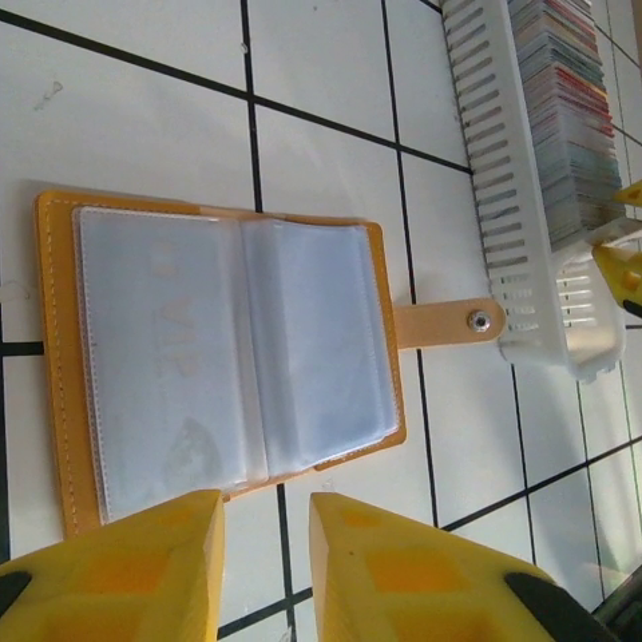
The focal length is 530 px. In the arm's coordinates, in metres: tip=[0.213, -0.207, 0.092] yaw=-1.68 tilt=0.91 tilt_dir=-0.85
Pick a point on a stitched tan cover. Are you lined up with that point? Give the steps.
Stitched tan cover: at (59, 280)
Going straight down, the gripper lands at: (90, 477)
Offset right in the picture ≈ -0.012 m
Offset up in the picture ≈ 0.056 m
Picture right, in the arm's axes = (cos(yaw), sin(yaw)) = (cos(-1.68), sin(-1.68)) = (-0.109, -0.994)
Picture up, in the arm's axes = (-sin(yaw), cos(yaw)) = (0.994, -0.109)
Move = offset right × picture right + offset up × picture up = -0.012 × (-0.109, -0.994) + 0.056 × (0.994, -0.109) = (0.057, 0.006) m
New position = tip + move = (0.213, -0.207) + (0.057, 0.006) = (0.270, -0.201) m
Length of the move = √(0.057² + 0.006²) = 0.057 m
Lined up (within 0.02 m)? 0.057 ≥ 0.02, so no
